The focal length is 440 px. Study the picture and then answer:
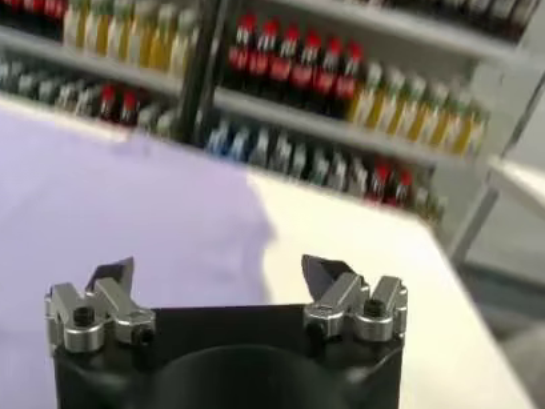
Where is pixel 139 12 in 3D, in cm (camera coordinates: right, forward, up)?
(-40.1, 128.3, 57.5)

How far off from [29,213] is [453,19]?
52.91 inches

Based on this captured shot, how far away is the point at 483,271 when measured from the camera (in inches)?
79.82

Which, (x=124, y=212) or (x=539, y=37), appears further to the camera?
(x=539, y=37)

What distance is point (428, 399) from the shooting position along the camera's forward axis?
31.5 cm

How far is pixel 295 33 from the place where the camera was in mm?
1348

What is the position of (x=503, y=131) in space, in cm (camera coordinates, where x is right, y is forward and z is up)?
(70.3, 142.3, 22.5)

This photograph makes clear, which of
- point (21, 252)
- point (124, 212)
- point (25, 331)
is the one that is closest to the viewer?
point (25, 331)

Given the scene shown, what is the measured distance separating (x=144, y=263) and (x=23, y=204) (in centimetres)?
12.1

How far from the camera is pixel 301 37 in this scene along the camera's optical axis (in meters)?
1.37

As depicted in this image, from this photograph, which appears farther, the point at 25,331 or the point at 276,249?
the point at 276,249

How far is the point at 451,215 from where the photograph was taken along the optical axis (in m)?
1.59

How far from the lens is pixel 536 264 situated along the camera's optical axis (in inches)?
80.41

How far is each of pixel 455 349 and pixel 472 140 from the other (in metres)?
1.16

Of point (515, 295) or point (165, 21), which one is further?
point (515, 295)

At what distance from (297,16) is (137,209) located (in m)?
1.14

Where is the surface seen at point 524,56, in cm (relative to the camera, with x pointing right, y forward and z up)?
(72.1, 133.8, 42.7)

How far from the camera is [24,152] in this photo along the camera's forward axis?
422 mm

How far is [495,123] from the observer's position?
144.6 cm

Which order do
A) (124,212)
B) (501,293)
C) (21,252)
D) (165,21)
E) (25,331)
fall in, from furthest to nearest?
(501,293)
(165,21)
(124,212)
(21,252)
(25,331)

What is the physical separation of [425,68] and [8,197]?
53.76 inches

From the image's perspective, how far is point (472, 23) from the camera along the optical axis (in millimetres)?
1345

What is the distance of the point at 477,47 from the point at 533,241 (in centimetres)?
105.3
